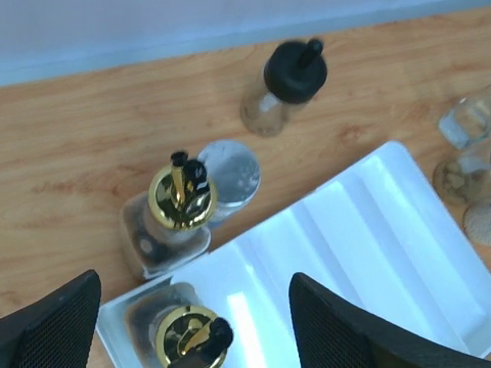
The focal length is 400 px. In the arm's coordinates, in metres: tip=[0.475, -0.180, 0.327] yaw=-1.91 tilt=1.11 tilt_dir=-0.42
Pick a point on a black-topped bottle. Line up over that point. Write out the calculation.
Black-topped bottle: pixel (294, 75)
Going straight down, the gripper lands at: (151, 307)
Gap right in the picture ≈ 0.129 m
Gap up in the picture ≈ 0.228 m
Picture right, in the arm's axes = (cos(yaw), sin(yaw)) = (cos(-1.91), sin(-1.91)) = (-0.333, -0.943)
Picture up, in the arm's axes = (-sin(yaw), cos(yaw)) = (0.943, -0.333)
Move = gap right · picture right + gap up · picture up = 0.129 · (-0.333, -0.943) + 0.228 · (0.943, -0.333) = (0.172, -0.198) m
Target = tip + move = (0.475, -0.180) + (0.172, -0.198) = (0.647, -0.378) m
Length of the move = √(0.172² + (-0.198)²) = 0.262 m
Lined up already (within 0.02 m)? 0.262 ≥ 0.02, so no
